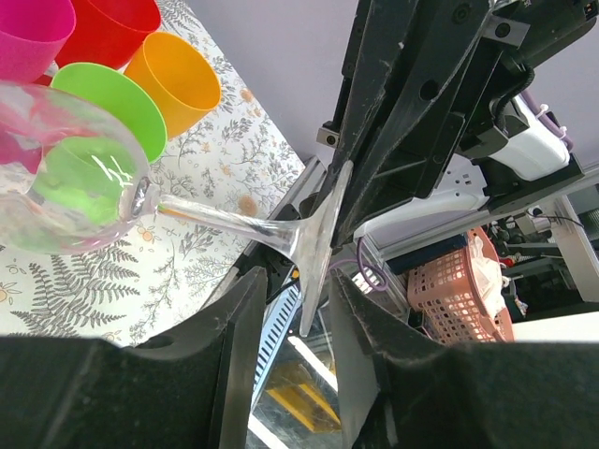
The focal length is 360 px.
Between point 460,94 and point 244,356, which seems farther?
point 460,94

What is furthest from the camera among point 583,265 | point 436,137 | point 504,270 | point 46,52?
point 504,270

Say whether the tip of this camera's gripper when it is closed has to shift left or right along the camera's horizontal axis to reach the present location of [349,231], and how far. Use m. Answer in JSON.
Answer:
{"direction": "right", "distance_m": 0.027}

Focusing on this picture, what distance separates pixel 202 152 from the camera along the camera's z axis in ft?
1.845

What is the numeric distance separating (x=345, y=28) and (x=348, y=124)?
24.37 inches

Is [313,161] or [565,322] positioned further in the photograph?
[565,322]

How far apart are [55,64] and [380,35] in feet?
1.135

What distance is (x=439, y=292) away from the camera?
86.9cm

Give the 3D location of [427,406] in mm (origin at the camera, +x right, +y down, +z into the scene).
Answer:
(14, 19, 39)

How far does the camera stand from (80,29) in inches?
11.69

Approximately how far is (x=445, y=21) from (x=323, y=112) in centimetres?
65.2

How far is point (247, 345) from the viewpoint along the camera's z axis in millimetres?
89

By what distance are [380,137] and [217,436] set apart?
0.130 metres

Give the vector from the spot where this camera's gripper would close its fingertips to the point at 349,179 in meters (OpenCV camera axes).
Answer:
(0.025, -0.040, 0.008)

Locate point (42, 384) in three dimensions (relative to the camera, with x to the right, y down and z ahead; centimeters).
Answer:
(-2.2, 1.3, 3.1)

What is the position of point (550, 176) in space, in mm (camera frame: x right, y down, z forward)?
(313, -67, 452)

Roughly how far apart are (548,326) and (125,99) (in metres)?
4.803

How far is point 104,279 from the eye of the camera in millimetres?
375

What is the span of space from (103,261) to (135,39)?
220 mm

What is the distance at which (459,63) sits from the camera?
0.153m

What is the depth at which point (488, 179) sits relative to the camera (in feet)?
1.640

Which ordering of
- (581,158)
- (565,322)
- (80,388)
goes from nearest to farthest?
(80,388), (581,158), (565,322)

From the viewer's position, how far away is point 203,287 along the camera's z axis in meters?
0.467

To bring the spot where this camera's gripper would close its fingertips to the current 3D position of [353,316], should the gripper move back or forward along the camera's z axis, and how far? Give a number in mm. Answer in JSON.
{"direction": "back", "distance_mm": 56}

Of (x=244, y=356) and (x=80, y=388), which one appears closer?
(x=80, y=388)

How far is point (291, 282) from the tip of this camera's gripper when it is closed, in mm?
450

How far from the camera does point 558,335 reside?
3854 mm
